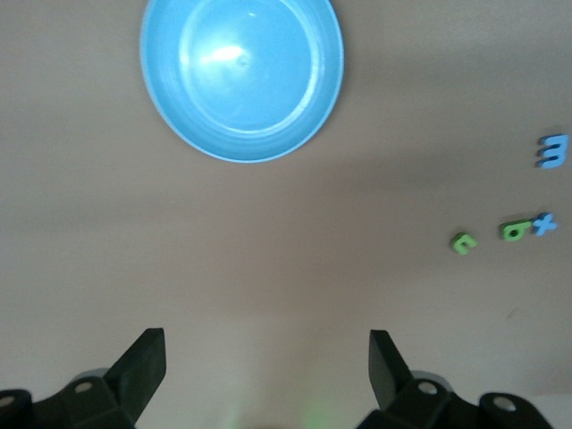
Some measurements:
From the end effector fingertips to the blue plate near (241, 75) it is 0.294 metres.
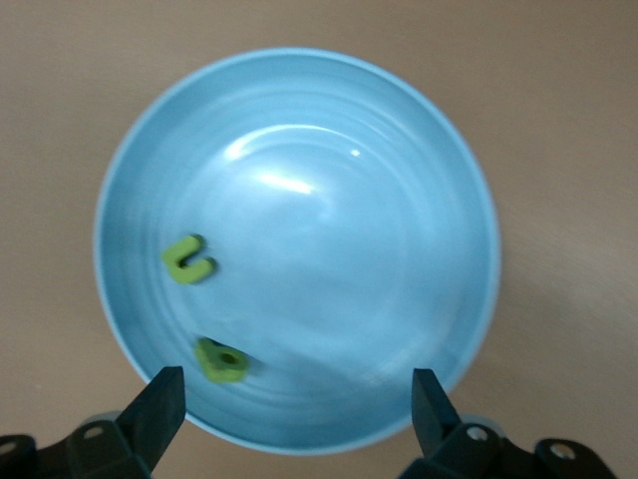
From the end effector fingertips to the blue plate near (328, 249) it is 0.073 metres.
